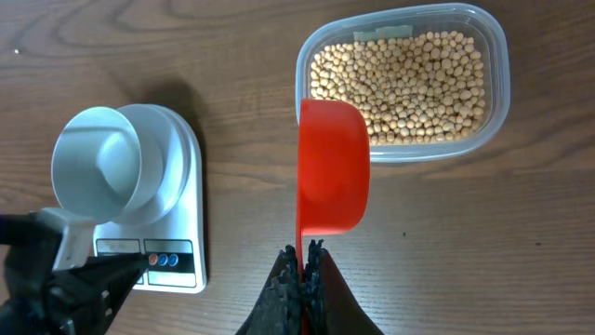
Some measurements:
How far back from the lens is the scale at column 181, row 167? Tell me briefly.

Approximately 0.329 metres.

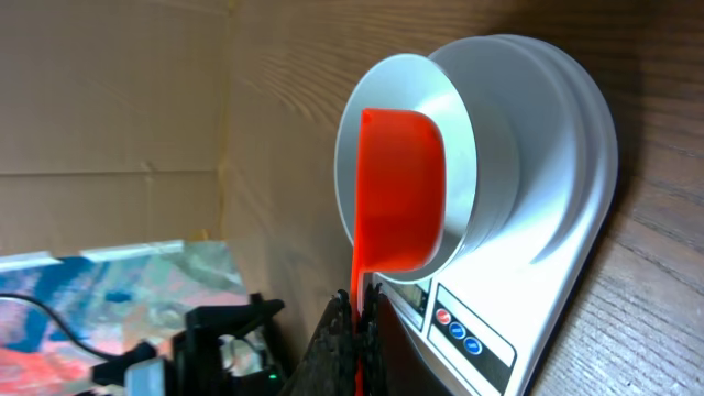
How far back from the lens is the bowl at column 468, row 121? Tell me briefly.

Approximately 0.144 metres.

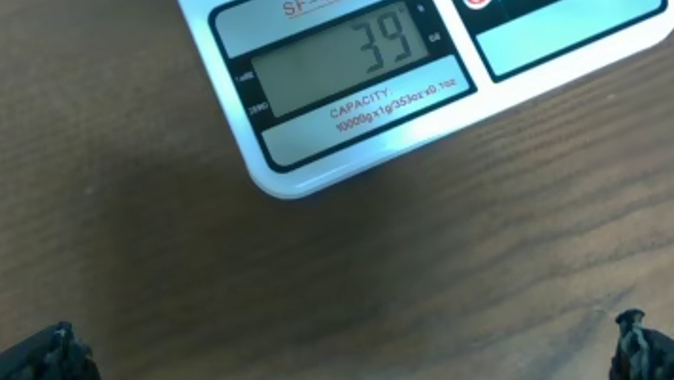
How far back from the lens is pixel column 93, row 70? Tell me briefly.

Approximately 0.204 metres.

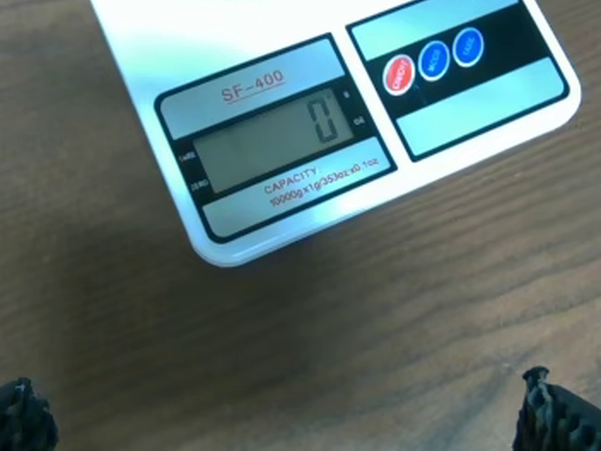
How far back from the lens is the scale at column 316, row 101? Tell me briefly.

Approximately 0.193 metres.

